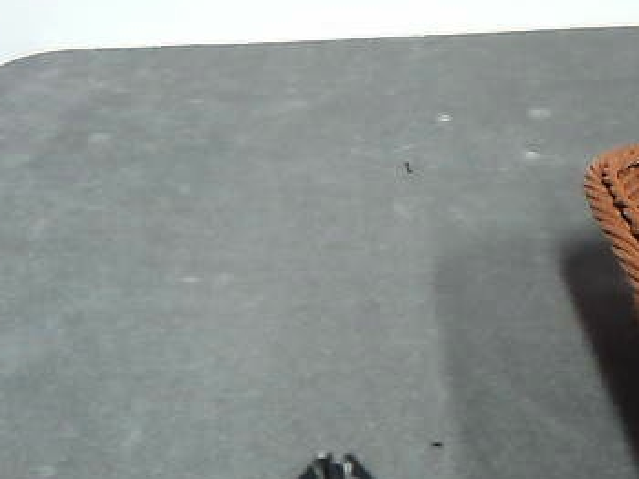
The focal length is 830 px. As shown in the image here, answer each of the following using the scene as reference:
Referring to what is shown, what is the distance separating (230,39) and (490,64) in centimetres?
23.5

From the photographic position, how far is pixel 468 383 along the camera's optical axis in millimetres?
328

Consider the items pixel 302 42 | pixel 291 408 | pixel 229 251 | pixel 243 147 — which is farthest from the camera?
pixel 302 42

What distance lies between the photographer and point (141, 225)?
0.465 m

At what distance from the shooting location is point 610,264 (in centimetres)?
40.0

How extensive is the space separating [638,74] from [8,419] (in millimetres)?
515

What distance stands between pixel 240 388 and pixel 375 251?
12.3 cm

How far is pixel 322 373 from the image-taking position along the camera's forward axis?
13.35 inches

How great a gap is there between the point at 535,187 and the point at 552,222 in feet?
0.144

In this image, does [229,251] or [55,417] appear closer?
[55,417]

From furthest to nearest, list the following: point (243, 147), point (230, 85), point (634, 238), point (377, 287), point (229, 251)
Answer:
1. point (230, 85)
2. point (243, 147)
3. point (229, 251)
4. point (377, 287)
5. point (634, 238)

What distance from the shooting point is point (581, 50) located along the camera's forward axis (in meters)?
0.692

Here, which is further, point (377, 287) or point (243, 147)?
point (243, 147)

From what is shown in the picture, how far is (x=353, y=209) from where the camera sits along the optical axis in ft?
1.538

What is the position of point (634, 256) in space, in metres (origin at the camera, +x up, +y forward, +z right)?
(-0.006, 0.284, 0.108)

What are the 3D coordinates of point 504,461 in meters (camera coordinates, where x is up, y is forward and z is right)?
(-0.079, 0.288, 0.066)

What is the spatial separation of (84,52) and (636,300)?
62.3cm

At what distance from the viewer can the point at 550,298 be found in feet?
1.235

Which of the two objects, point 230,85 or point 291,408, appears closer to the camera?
point 291,408

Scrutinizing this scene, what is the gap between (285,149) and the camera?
1.801 ft

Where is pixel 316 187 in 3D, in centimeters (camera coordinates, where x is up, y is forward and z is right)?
(3.1, 49.6, -0.2)

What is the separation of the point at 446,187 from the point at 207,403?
22.0 centimetres

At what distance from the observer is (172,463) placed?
0.978 feet
